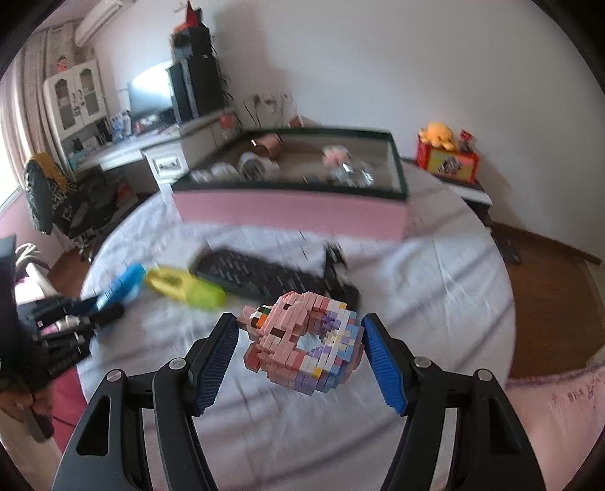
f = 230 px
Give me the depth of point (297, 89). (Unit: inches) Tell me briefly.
Looks like 41 in.
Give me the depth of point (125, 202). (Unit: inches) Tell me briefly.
Looks like 72 in.
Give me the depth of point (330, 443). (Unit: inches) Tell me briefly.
Looks like 4 in.
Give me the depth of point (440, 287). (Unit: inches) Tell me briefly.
Looks like 7 in.
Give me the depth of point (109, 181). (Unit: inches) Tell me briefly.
Looks like 61 in.
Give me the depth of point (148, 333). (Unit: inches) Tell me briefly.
Looks like 7 in.
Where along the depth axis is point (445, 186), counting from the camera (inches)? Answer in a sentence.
It's about 12 in away.
